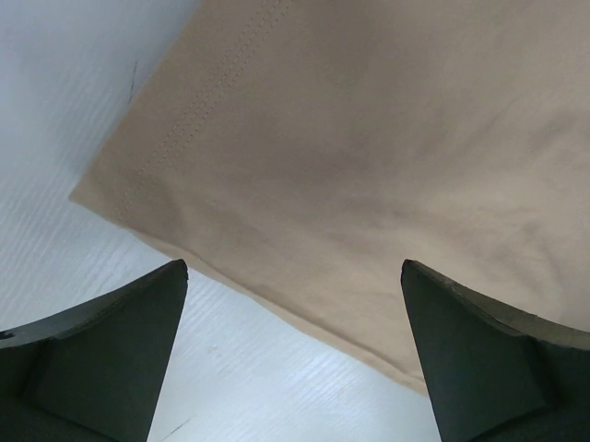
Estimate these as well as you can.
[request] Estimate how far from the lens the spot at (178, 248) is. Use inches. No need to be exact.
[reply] 7 inches.
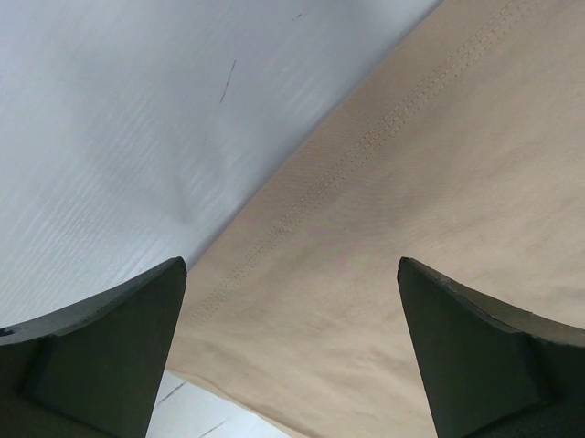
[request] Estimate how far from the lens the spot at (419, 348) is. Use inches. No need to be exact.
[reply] 5 inches.
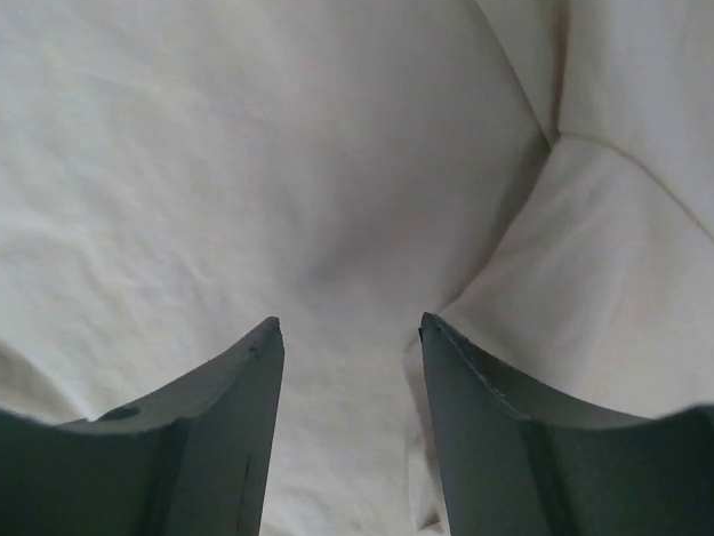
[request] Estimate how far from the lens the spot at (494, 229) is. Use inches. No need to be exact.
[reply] 6 inches.
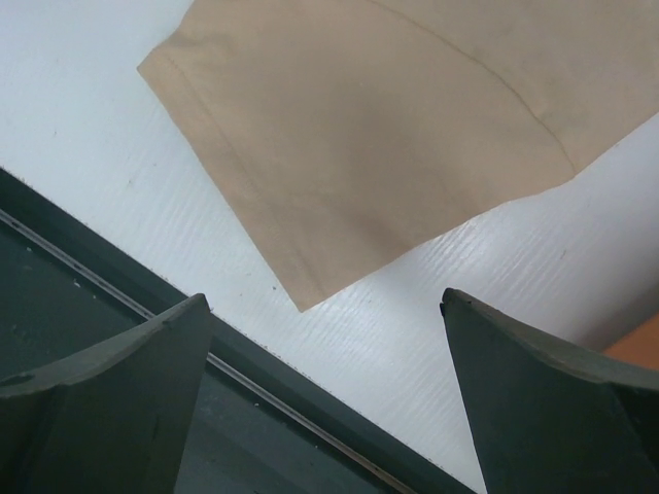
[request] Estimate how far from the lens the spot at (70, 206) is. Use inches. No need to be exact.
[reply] 10 inches.
